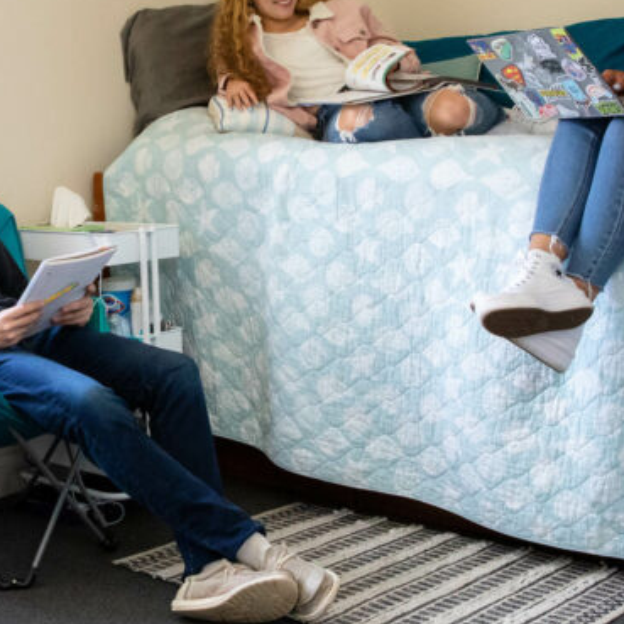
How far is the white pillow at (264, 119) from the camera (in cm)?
379.1
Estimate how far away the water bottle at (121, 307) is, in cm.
354.5
